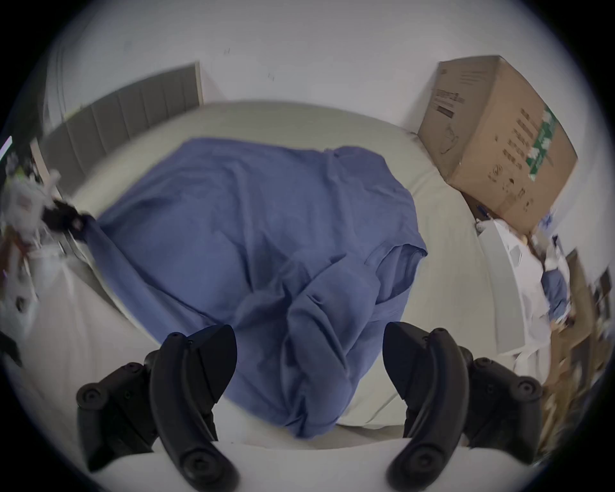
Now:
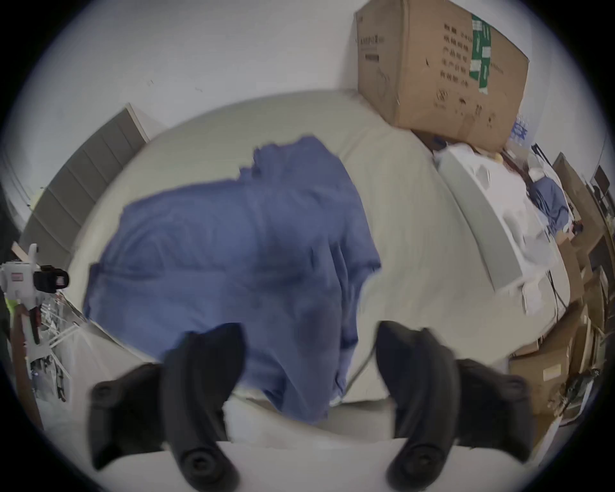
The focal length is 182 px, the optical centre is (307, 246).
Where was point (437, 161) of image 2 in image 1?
[480, 229]
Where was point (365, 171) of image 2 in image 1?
[425, 216]
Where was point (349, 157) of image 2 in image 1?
[415, 196]
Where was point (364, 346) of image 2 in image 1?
hidden
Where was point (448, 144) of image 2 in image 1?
[490, 217]
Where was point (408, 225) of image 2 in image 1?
[452, 277]
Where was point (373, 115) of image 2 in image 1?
[432, 165]
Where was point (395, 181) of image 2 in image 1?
[446, 234]
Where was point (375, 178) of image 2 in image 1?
[432, 226]
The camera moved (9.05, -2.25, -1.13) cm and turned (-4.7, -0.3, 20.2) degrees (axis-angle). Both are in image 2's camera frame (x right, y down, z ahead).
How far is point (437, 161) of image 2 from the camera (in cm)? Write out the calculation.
Match in image 1: (480, 229)
Lens distortion: too large to triangulate
Depth ≈ 32.6 cm
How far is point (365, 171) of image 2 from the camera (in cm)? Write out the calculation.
Match in image 1: (425, 216)
Lens distortion: too large to triangulate
Depth ≈ 31.9 cm
